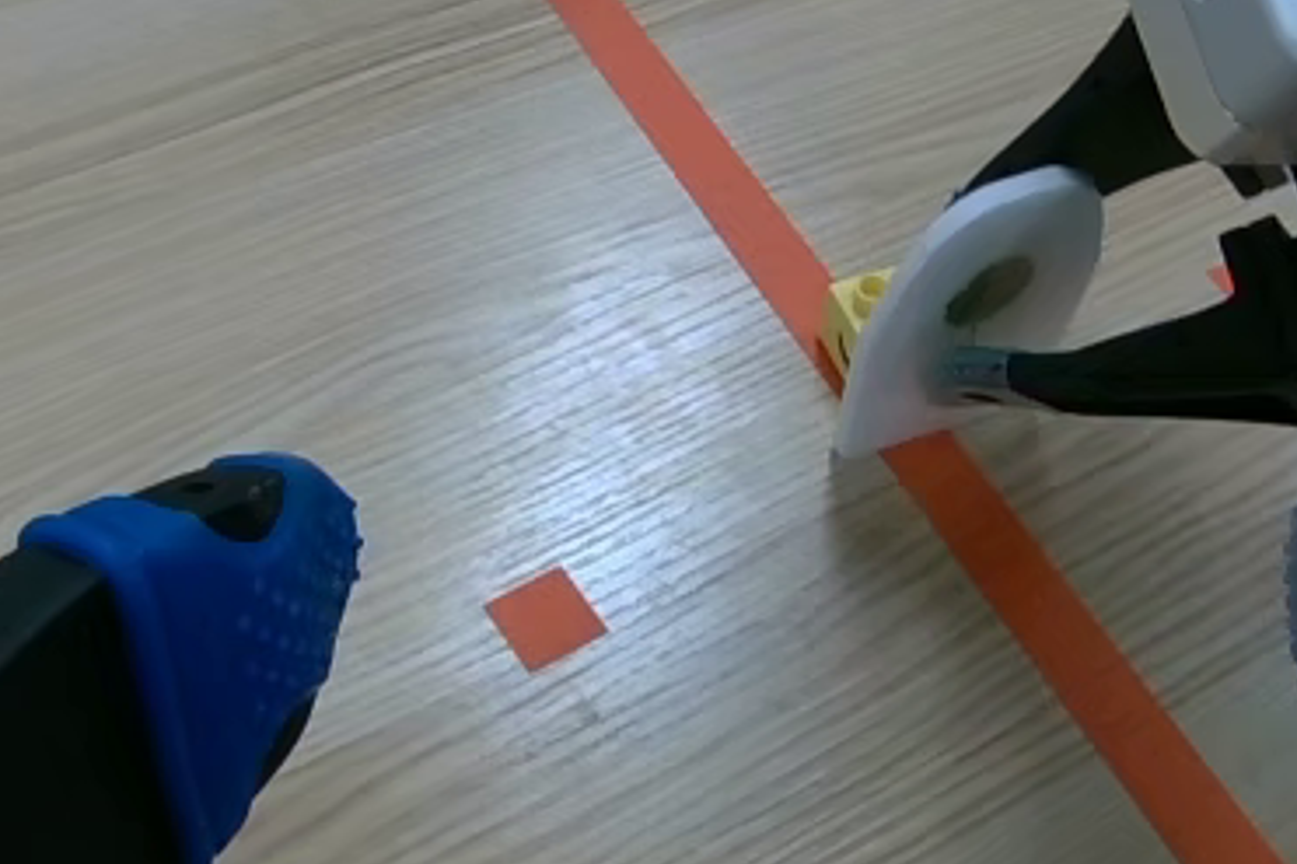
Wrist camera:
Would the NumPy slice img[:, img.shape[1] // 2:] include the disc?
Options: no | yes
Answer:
yes
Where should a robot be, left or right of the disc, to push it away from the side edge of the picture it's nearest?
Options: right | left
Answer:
right
